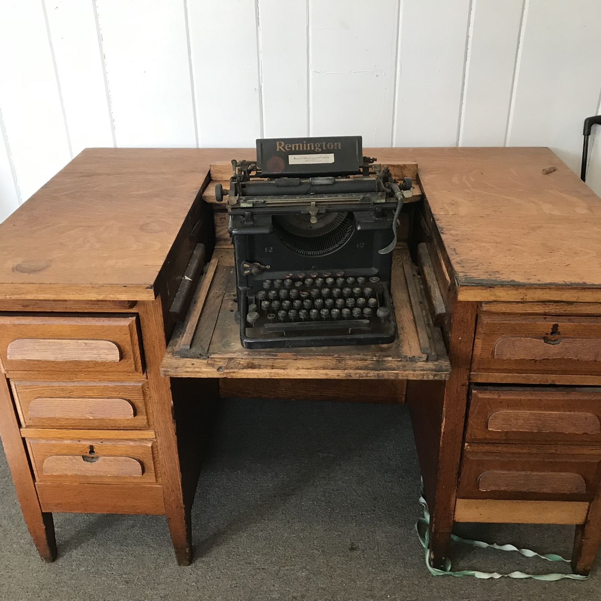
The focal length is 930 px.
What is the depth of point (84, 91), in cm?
230.5
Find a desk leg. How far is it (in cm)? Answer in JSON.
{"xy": [443, 429], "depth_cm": 184.0}
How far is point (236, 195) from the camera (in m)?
1.819
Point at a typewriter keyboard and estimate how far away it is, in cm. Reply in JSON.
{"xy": [317, 311], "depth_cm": 182.1}
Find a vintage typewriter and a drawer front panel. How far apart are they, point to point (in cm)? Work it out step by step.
Vintage typewriter: pixel (313, 243), depth ≈ 190.6 cm
Drawer front panel: pixel (83, 404), depth ≈ 183.5 cm
Gap across the image ≈ 55.9 cm
Depth gap = 190.6 - 183.5 = 7.1 cm
Total distance = √(gap across the image² + depth gap²) = √(55.9² + 7.1²) = 56.3 cm
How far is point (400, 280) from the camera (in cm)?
205.8
